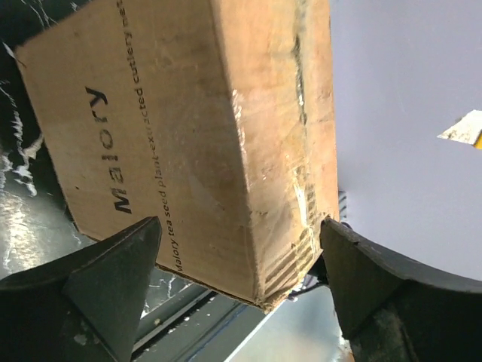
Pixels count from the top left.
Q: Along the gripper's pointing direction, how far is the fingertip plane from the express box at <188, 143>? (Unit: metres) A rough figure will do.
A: 0.02
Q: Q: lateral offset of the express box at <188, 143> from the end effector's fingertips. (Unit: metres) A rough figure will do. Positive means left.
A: 0.02
